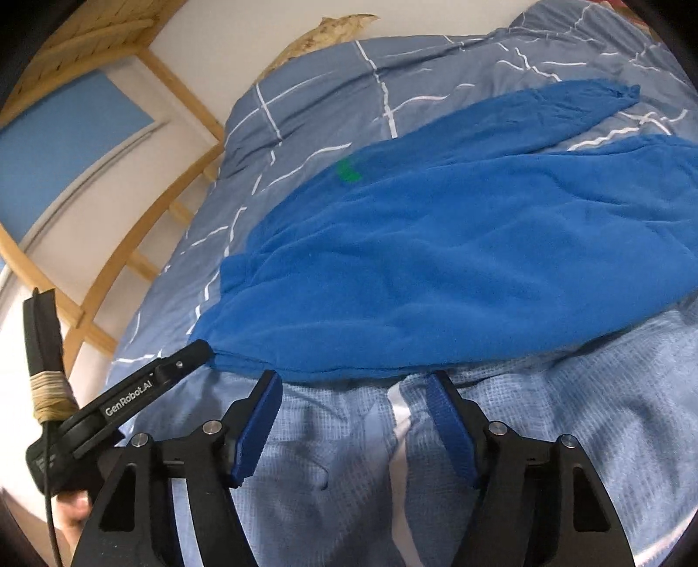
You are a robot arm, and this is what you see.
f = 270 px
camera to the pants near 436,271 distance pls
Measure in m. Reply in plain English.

Relative to the camera, the pants near 436,271 sits at a depth of 0.138 m.

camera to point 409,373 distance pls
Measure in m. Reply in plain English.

Relative to the camera, point 409,373 sits at a depth of 0.116 m.

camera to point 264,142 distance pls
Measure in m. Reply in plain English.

Relative to the camera, point 264,142 sits at a depth of 0.687 m.

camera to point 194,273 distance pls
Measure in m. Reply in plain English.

Relative to the camera, point 194,273 sits at a depth of 0.454 m.

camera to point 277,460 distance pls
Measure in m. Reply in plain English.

Relative to the camera, point 277,460 sits at a depth of 0.124 m.

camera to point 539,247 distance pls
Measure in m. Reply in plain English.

Relative to the camera, point 539,247 sits at a depth of 0.113 m.

